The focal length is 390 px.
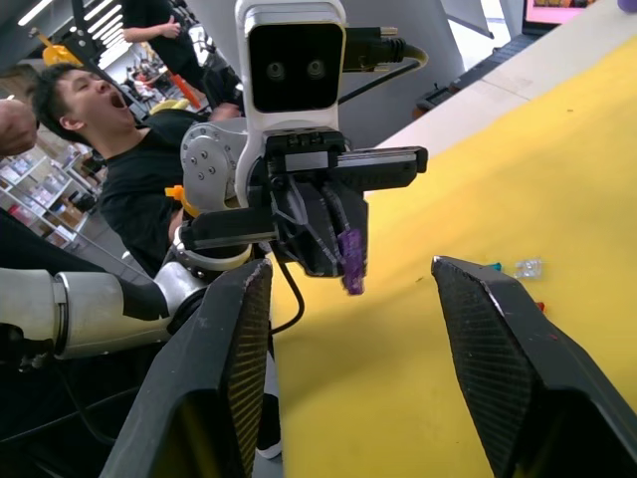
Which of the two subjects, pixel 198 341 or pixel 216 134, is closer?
pixel 198 341

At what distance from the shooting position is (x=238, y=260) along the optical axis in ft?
1.09

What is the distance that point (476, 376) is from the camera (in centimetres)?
7.7

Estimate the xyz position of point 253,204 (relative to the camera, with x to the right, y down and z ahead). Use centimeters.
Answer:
(-3.2, -1.5, 19.6)

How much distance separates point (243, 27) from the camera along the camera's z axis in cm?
14.9

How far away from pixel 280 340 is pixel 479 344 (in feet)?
1.08

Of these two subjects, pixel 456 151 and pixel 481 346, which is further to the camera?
pixel 456 151

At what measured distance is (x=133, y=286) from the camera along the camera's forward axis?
1.025ft

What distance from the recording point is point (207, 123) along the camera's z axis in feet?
0.86

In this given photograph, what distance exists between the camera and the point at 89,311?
27.2 cm

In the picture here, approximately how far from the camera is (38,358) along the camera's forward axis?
0.882ft

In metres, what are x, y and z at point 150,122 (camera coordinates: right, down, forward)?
(-0.427, -0.288, 0.992)

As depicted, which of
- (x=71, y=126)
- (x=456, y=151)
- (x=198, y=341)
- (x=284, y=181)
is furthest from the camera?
(x=71, y=126)

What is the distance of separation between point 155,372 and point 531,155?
41.1cm

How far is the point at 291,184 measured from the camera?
0.540 feet

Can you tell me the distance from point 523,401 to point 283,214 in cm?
10.9

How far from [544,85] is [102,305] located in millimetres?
539
